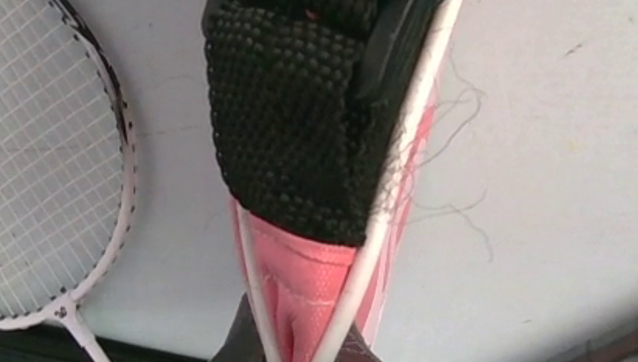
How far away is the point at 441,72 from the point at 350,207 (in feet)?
0.776

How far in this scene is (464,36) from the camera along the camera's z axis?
31.0 centimetres

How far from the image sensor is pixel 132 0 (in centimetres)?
33.6

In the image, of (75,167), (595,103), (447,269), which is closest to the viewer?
(595,103)

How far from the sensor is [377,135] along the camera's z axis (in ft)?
0.284

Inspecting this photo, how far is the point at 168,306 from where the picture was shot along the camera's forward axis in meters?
0.367

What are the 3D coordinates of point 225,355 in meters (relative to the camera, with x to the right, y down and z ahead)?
(-0.015, 0.027, 0.103)

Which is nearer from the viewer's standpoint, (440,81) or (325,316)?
(325,316)

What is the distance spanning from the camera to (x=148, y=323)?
0.371 m

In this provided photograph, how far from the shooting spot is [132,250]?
36.4cm

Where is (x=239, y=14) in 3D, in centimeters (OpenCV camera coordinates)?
(-1.0, -2.1, 8.7)

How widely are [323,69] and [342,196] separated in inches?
0.66

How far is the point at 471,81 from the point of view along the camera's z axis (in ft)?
1.028

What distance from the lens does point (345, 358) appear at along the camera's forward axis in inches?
3.97

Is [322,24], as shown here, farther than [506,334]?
No

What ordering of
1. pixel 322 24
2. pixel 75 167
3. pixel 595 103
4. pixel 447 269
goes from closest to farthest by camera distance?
pixel 322 24 → pixel 595 103 → pixel 447 269 → pixel 75 167

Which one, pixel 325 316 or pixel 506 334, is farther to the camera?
pixel 506 334

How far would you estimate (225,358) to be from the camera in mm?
102

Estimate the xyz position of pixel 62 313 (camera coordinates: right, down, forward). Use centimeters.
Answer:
(-14.5, 7.5, 36.9)

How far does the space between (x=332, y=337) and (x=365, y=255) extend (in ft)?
0.043

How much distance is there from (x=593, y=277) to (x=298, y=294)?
264 mm

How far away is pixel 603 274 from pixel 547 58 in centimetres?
10.6

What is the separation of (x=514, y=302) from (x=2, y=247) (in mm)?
283
